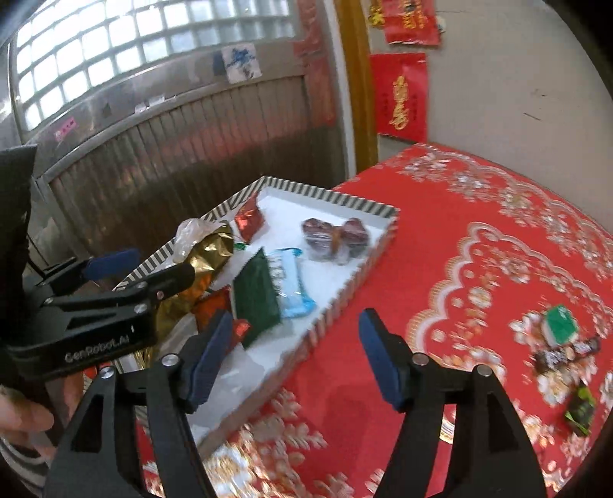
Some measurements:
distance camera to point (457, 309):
18 cm
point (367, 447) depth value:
12 cm
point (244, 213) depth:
30 cm
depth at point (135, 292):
10 cm
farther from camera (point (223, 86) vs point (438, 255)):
point (223, 86)
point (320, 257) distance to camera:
25 cm
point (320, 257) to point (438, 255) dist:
14 cm
